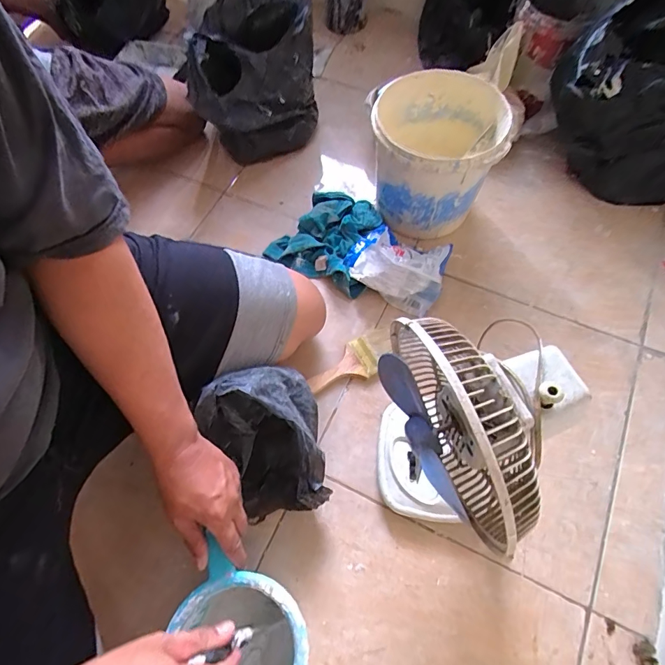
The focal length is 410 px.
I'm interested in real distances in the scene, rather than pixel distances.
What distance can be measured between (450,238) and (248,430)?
51.0cm

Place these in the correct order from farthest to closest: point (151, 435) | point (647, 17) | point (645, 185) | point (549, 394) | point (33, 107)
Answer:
point (645, 185) > point (647, 17) > point (151, 435) > point (549, 394) > point (33, 107)

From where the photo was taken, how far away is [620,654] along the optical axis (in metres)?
0.50

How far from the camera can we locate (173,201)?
2.815ft

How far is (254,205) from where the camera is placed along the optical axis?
0.83 meters

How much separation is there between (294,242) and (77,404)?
47.0cm

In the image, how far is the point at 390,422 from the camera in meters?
0.60

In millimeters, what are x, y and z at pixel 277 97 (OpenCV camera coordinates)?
(-104, -446, 788)

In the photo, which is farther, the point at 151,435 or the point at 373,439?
the point at 373,439

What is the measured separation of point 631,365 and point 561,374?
38.0cm

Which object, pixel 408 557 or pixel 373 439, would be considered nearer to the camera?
pixel 408 557

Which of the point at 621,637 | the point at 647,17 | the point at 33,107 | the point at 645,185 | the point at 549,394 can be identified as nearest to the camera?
the point at 33,107

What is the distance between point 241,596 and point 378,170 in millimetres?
651

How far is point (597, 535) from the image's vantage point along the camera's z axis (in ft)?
1.82

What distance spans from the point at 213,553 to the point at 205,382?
0.618 ft

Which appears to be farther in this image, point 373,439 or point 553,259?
point 553,259

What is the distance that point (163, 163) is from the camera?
833 millimetres

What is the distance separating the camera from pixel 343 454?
2.008ft

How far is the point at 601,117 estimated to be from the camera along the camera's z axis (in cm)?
69.6

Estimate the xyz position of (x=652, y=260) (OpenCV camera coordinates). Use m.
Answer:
(0.568, -0.129, 0.738)

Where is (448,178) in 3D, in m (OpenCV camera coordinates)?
(0.174, -0.230, 0.619)

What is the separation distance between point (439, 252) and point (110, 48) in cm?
92.5

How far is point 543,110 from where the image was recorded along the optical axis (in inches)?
33.61
